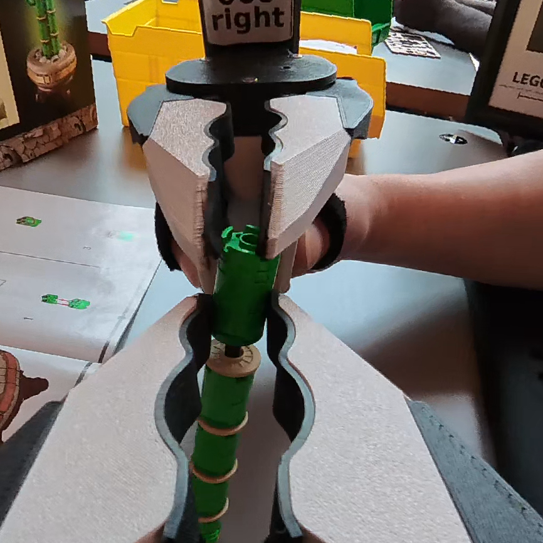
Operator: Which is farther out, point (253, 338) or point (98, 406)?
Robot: point (253, 338)
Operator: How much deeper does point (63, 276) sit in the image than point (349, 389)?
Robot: 24.5 cm
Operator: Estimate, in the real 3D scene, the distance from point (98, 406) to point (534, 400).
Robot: 25.7 cm
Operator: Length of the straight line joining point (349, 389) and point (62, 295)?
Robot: 27.3 cm
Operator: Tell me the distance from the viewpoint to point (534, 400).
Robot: 27.3 cm
